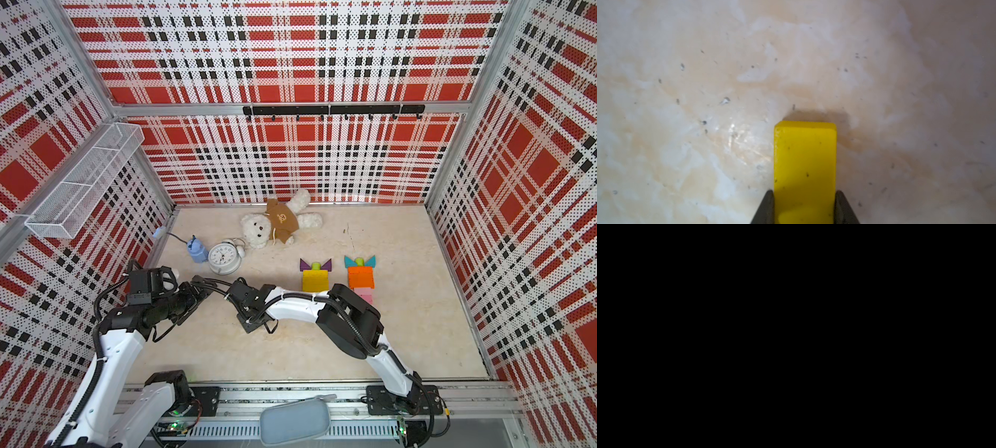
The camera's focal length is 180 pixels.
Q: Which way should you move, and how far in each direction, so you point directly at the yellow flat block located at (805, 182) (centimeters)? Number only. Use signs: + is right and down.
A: 0.4, -1.5
